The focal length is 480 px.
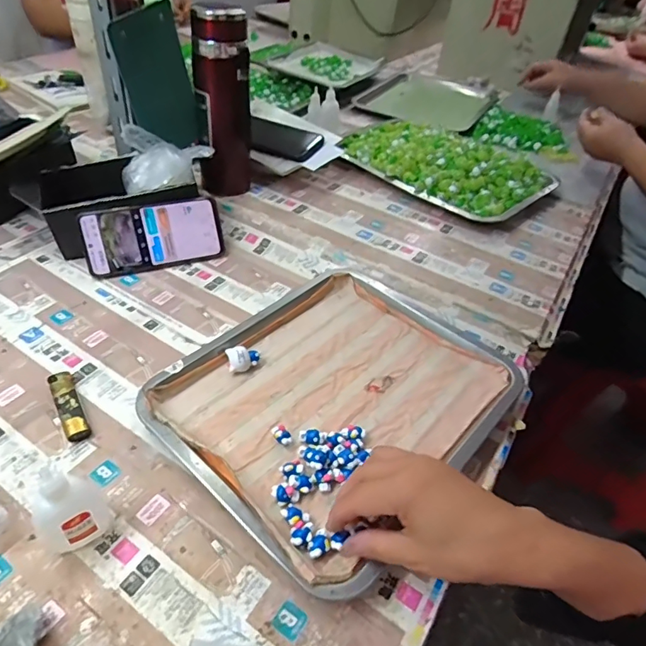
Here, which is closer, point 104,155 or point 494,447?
point 494,447

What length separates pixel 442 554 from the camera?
0.29 metres

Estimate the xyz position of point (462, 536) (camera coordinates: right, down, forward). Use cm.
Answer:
(8.6, 13.0, 29.0)

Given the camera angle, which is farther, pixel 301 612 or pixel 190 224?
pixel 190 224

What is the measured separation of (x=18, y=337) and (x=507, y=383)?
50.5cm

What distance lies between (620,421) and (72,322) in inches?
47.94

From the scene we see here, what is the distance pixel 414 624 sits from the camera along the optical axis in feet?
1.10

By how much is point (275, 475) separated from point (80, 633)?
0.17 metres

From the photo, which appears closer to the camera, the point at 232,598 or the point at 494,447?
the point at 232,598

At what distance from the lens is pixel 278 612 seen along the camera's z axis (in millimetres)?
331

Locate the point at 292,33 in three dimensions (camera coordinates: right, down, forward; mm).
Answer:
(-83, -774, 1277)

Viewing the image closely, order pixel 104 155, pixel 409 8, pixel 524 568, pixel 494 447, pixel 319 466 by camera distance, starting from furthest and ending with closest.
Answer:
pixel 409 8
pixel 104 155
pixel 494 447
pixel 319 466
pixel 524 568

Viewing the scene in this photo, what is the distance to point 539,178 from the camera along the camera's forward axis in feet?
2.46

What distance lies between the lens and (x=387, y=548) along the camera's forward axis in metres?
0.32

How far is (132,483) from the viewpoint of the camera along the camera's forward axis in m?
0.39

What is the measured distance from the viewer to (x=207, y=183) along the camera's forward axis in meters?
0.69

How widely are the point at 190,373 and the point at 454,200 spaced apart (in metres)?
0.46

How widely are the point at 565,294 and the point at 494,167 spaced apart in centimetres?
24.8

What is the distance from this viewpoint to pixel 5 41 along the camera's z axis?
1.73 metres

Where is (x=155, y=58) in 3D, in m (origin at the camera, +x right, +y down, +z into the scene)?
(-0.215, -0.339, 0.612)

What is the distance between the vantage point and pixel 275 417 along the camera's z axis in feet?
1.47

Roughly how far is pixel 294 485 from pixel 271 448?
4.7 cm

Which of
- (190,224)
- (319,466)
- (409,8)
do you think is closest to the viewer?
(319,466)
